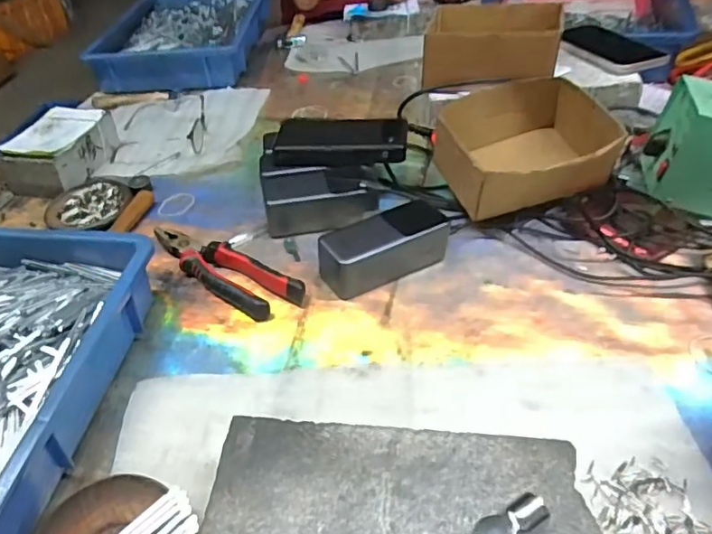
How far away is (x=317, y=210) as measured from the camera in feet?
2.11

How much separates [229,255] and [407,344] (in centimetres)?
21.7

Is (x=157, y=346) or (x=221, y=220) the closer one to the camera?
(x=157, y=346)

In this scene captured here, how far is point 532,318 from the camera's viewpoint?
0.55m

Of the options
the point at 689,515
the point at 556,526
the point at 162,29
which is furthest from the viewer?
the point at 162,29

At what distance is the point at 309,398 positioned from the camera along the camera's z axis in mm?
472

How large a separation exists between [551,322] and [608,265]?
105 millimetres

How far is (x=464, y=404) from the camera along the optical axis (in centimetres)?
47.7

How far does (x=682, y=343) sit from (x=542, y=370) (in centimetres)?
12.4

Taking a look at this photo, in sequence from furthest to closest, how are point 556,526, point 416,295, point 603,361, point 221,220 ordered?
point 221,220, point 416,295, point 603,361, point 556,526

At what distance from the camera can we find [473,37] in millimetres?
685

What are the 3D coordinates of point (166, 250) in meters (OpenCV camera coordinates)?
(-0.221, -0.019, 0.619)

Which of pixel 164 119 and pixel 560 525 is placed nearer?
pixel 560 525

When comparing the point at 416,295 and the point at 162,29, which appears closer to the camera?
the point at 416,295

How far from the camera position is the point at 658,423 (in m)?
0.47

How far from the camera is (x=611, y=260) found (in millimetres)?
607

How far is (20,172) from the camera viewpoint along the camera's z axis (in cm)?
69.3

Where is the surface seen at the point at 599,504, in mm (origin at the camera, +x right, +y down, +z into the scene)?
(165, 166, 414)

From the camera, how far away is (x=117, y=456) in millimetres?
425

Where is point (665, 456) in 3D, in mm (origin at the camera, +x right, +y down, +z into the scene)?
(221, 139, 445)

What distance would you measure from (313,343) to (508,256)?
0.762 ft

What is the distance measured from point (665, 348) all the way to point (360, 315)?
25.9 cm

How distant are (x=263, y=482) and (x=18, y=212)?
0.56 metres
